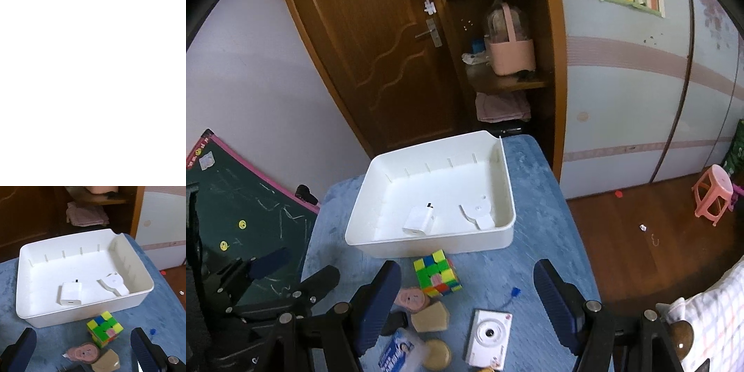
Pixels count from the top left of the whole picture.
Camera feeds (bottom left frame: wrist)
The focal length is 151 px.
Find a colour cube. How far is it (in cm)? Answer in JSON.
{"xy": [104, 331], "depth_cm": 29.2}
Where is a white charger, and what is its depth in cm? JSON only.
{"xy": [71, 293], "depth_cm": 37.4}
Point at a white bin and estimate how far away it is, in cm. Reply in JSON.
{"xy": [57, 320], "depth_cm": 33.0}
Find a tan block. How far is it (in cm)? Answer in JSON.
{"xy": [106, 363], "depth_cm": 28.1}
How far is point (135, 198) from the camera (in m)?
0.632
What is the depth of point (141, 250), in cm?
49.4
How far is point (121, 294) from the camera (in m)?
0.379
